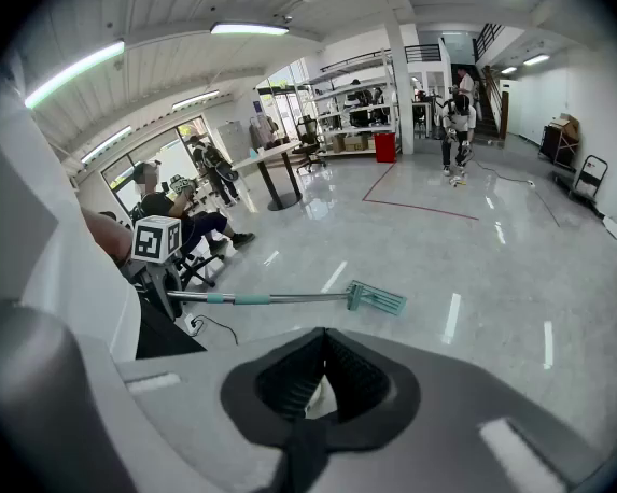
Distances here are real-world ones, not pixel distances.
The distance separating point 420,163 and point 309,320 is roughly 2.51m.
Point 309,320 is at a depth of 0.83m.
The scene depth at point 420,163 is 1.88m.
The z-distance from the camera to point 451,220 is 0.98m.
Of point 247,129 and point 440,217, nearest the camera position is point 440,217.
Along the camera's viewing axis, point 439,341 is 0.53m out.
